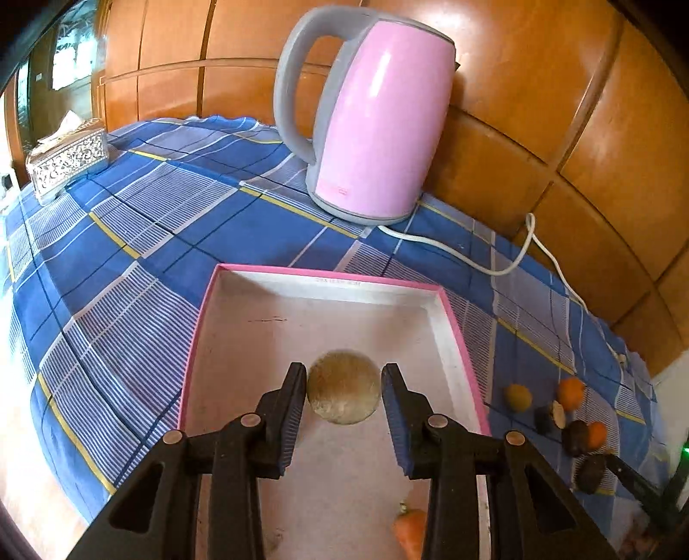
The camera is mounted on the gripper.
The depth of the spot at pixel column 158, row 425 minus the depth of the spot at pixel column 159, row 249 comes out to -9 cm.
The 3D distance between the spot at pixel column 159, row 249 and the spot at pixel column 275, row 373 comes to 17 cm.
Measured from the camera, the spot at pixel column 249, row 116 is 44 cm away.
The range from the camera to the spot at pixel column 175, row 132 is 39 cm.
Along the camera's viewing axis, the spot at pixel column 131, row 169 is 29 cm out.
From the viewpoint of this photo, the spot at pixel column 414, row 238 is 29 cm away.
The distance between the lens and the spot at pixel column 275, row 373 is 16 cm.
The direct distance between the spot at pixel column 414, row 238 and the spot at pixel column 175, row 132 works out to 53 cm.
